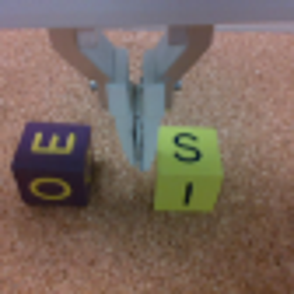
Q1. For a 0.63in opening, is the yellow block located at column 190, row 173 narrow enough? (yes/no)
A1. no

